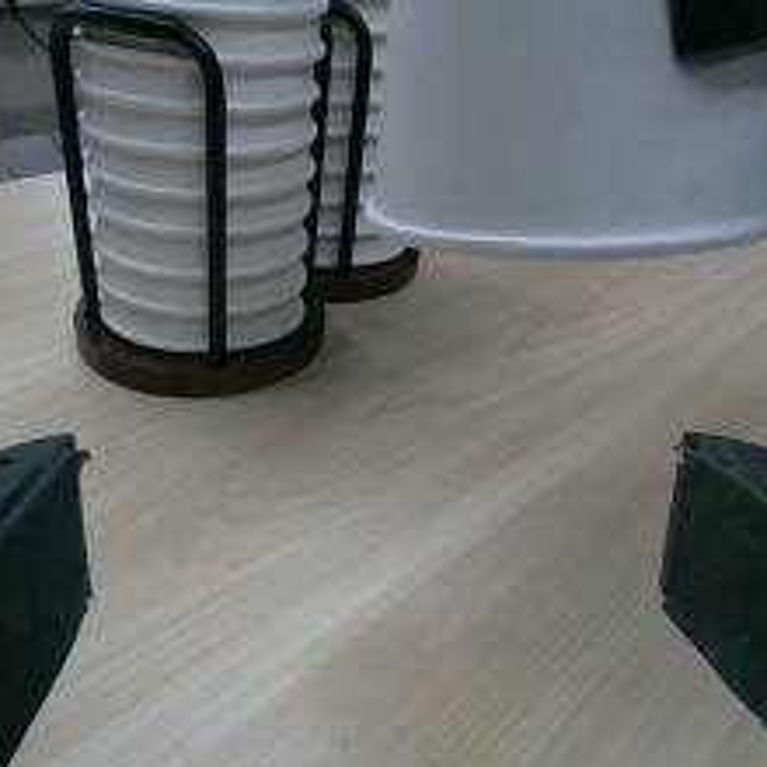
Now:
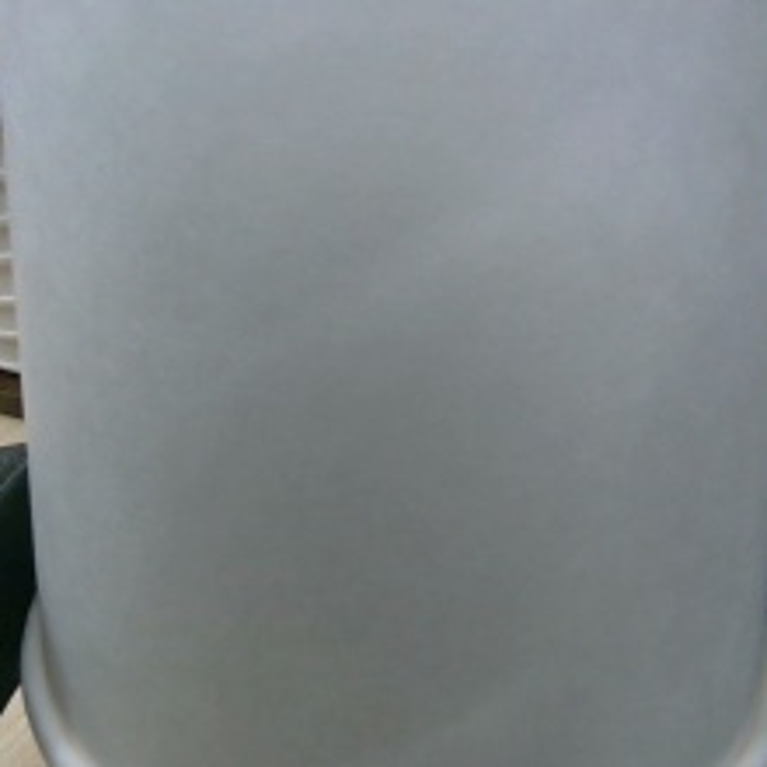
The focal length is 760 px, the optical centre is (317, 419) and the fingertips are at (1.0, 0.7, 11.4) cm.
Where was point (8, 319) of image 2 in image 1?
[147, 288]
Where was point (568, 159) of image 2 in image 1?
out of view
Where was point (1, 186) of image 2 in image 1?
[183, 161]
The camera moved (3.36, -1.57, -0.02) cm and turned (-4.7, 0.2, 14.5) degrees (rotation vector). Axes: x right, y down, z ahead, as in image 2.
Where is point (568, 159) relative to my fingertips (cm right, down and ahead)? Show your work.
Same point in image 1: out of view, so can't triangulate
Depth ≈ 4.3 cm
Right of the camera = (x − centre x) × depth / focal length = (568 − 317) × 4.3 / 760 = 1.4 cm
Down from the camera = (y − centre y) × depth / focal length = (159 − 419) × 4.3 / 760 = -1.5 cm
From the fingertips = (right, down, depth) − fingertips = (1.4, -1.5, 4.3) − (1.0, 0.7, 11.4) = (0.4, -2.2, -7.1) cm
Between the fingers? no
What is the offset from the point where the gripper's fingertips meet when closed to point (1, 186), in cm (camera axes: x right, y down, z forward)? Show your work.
Same point in image 1: (183, 161)
Lens distortion: small
Corrected for the turn = (183, 161) rotated by (4.7, -0.2, -14.5) degrees = (106, 134)
Parallax in x = 106 − 1 = 105 px
Pixels from centre = 106 − 317 = -211 px
Depth = (focal length × move right − pixels from centre × move ahead) / parallax = (760 × 3.36 − (-211) × (-0.02)) / 105 = (2553.6 − 4.22) / 105 = 2549.38 / 105 = 24.3 cm
Right of the camera = (x − centre x) × depth / focal length = (1 − 317) × 24.3 / 760 = -10.1 cm
Down from the camera = (y − centre y) × depth / focal length = (186 − 419) × 24.3 / 760 = -7.4 cm
From the fingertips = (right, down, depth) − fingertips = (-10.1, -7.4, 24.3) − (1.0, 0.7, 11.4) = (-11.1, -8.1, 12.9) cm
Between the fingers? no
